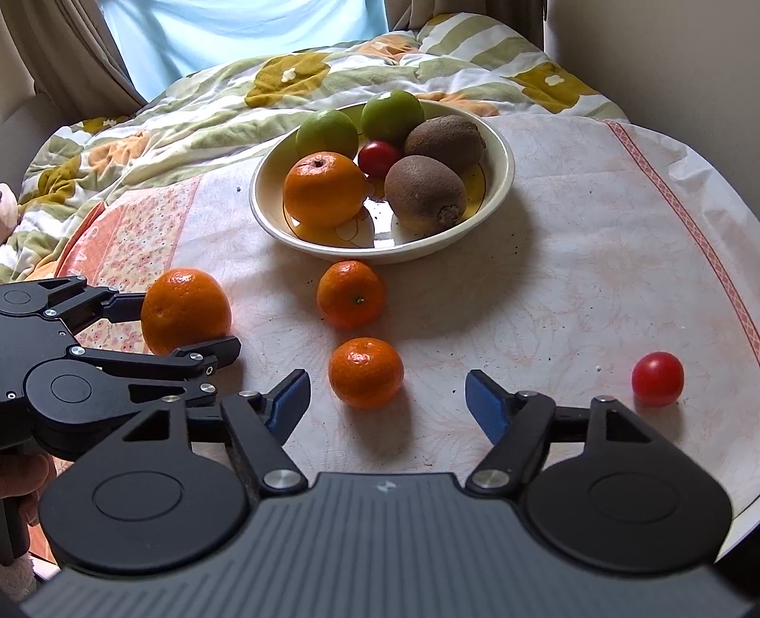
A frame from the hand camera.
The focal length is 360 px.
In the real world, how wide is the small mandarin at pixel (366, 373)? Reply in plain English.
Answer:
I'd say 0.037 m.
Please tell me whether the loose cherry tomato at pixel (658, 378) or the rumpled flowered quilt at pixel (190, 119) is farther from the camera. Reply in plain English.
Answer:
The rumpled flowered quilt is further.
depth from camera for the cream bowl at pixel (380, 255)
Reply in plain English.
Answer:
It's roughly 0.195 m from the lens.
